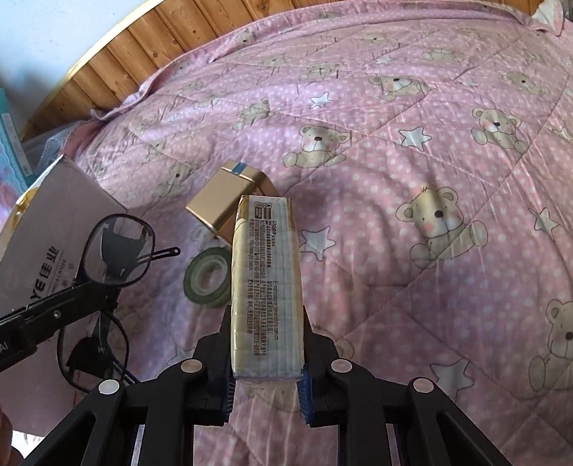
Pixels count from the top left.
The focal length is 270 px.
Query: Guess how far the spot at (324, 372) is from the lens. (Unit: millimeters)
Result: 77 millimeters.
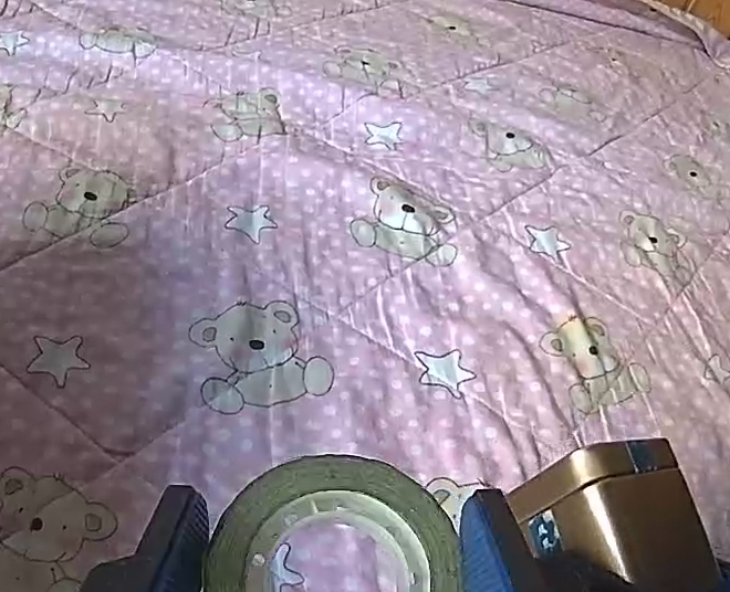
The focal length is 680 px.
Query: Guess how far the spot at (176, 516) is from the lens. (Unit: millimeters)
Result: 106 millimeters.
